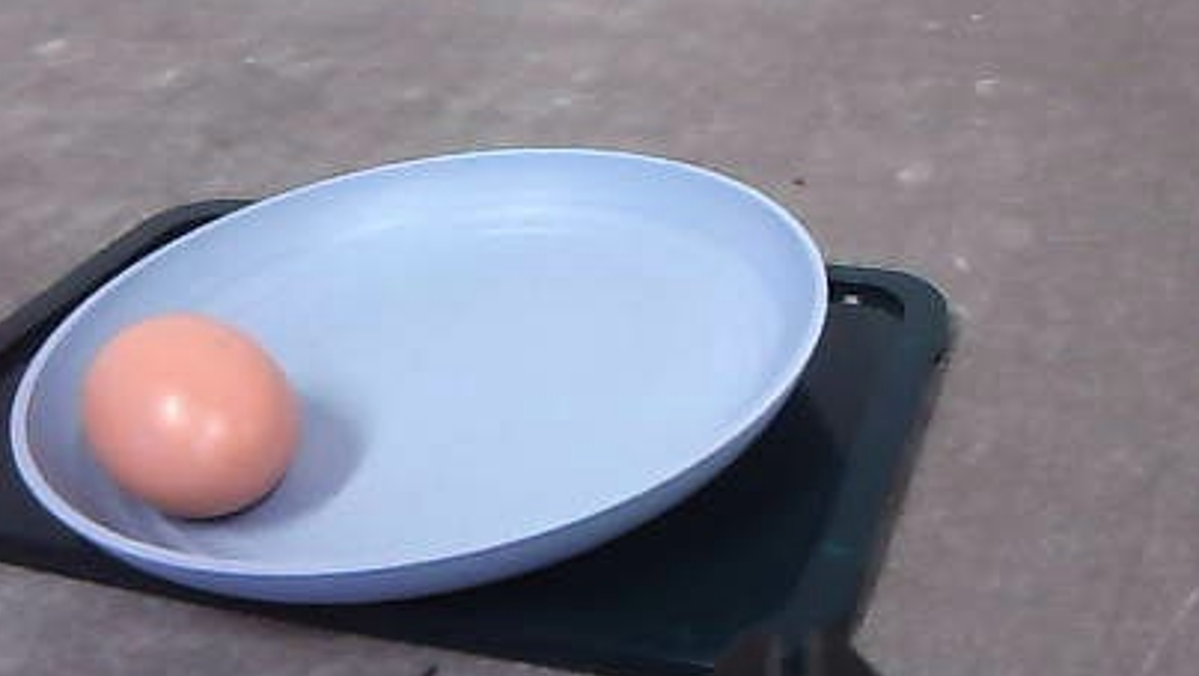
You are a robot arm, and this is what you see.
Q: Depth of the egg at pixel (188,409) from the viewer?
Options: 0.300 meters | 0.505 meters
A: 0.300 meters
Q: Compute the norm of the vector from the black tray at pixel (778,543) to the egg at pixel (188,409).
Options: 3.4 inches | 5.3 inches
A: 5.3 inches
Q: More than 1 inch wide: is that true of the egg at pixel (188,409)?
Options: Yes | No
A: Yes
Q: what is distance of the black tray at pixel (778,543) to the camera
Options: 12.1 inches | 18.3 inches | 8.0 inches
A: 12.1 inches
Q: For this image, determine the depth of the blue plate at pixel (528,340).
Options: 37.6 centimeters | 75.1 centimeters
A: 37.6 centimeters
